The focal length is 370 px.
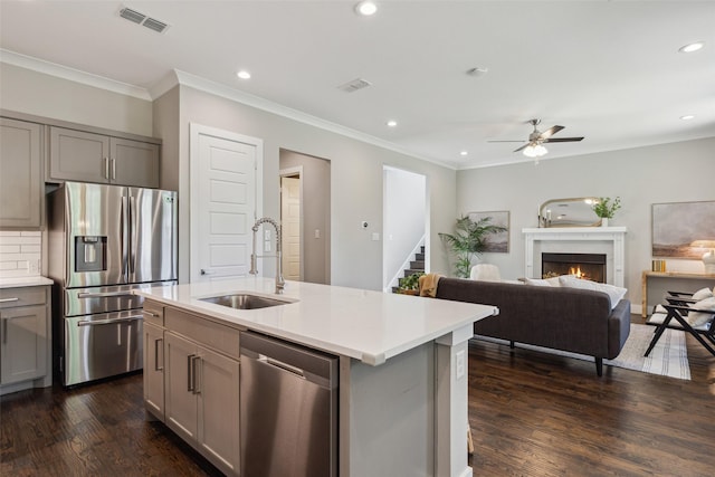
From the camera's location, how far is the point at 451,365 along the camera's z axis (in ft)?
5.31

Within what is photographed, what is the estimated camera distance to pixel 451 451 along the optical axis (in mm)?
1621

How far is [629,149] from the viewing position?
6.28 meters

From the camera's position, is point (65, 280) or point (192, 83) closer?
point (65, 280)

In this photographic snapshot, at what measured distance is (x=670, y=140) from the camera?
5.88 metres

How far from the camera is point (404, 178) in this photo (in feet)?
28.3

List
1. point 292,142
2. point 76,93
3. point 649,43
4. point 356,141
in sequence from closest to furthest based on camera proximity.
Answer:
1. point 649,43
2. point 76,93
3. point 292,142
4. point 356,141

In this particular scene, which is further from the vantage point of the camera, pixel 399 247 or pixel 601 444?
pixel 399 247

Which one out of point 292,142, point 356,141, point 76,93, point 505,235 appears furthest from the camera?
point 505,235

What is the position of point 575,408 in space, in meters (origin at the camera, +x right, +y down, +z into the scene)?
(1.59, 1.23, 2.66)

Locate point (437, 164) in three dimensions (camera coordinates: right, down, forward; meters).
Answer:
(1.65, -1.52, 7.54)

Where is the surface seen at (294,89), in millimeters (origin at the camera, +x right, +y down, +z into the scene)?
(-691, -1627, 4008)

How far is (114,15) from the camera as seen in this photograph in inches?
105

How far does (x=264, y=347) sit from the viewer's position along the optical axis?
1.54m

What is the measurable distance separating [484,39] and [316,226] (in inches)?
132

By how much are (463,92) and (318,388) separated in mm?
3697

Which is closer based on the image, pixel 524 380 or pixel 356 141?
pixel 524 380

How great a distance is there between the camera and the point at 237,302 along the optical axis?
242 centimetres

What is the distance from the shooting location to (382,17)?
8.73 feet

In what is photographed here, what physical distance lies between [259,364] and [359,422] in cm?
52

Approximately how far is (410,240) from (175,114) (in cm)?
597

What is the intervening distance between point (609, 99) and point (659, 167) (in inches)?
108

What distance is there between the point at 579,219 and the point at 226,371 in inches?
272
